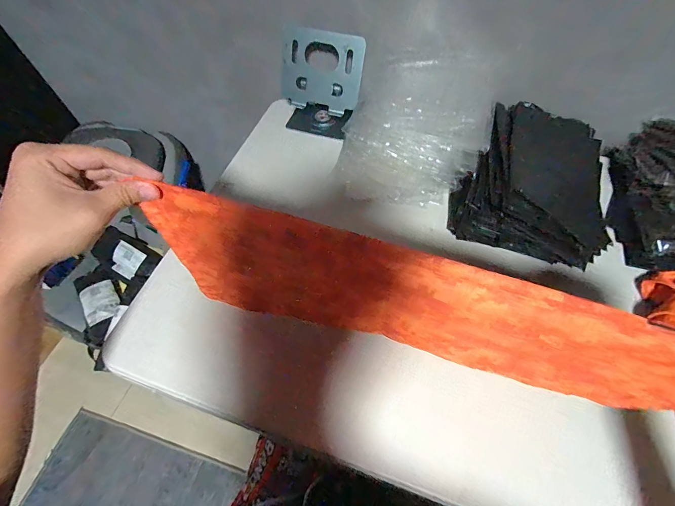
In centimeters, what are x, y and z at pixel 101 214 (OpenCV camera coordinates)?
(-19.7, -3.2, 27.6)

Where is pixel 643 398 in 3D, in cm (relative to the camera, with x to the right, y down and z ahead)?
(25.0, 11.9, 27.0)

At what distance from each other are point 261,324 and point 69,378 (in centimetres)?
105.5

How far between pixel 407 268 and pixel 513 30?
1.558 feet

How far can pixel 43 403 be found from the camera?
1042 mm

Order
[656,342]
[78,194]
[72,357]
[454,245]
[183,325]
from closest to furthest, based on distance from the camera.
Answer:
[656,342] → [78,194] → [183,325] → [454,245] → [72,357]

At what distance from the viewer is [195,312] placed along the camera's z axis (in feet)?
1.493

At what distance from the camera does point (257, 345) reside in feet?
1.438

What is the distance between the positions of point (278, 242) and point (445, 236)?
0.328 metres

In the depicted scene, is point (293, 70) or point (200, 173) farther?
point (200, 173)

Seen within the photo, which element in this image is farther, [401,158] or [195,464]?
[195,464]

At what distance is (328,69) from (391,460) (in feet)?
2.006

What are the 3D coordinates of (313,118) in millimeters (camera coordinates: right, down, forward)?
(-48, -275, 673)

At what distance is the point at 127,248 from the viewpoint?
1.101 metres

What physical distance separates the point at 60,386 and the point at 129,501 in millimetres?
434

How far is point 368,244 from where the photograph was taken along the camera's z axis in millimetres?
264

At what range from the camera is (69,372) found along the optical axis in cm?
110.2

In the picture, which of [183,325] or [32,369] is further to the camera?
[183,325]

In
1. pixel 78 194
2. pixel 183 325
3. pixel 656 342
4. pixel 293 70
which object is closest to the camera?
pixel 656 342

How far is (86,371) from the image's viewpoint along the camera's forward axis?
3.626ft

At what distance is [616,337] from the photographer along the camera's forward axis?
0.782ft

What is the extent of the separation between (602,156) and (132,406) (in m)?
1.450

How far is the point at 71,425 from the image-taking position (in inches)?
40.96
